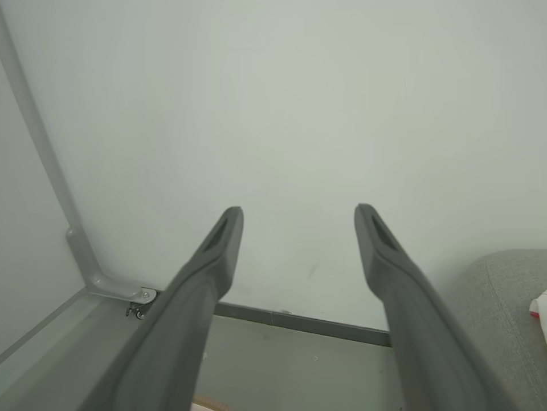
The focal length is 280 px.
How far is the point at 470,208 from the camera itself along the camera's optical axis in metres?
0.415

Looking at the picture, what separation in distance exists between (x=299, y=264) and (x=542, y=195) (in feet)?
1.329

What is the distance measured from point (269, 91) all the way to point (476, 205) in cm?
35.7

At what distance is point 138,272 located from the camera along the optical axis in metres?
0.749

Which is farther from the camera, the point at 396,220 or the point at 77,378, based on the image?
the point at 77,378

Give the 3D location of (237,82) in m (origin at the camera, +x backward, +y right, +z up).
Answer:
(-0.444, -0.055, 0.193)

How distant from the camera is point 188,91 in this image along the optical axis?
477 millimetres

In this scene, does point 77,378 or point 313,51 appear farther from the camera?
point 77,378

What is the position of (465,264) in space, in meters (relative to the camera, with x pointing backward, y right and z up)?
(-0.461, 0.324, -0.098)

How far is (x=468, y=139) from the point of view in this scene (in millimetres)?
374

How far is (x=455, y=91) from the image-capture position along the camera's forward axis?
35.4cm

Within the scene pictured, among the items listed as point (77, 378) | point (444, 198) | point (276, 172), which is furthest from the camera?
point (77, 378)

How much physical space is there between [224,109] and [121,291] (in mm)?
541

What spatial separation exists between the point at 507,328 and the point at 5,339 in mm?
859

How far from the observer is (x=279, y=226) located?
0.547 meters

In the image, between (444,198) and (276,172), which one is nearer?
(444,198)

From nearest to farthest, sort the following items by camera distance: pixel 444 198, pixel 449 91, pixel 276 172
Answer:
pixel 449 91 → pixel 444 198 → pixel 276 172

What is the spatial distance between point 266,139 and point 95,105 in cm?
35.0

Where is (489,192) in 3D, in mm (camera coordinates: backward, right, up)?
(-396, 316, 19)

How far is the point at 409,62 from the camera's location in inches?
14.05

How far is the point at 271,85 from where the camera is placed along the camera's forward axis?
1.409 ft

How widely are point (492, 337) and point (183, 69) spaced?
55.2 cm

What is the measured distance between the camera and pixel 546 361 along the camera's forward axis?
0.757 ft
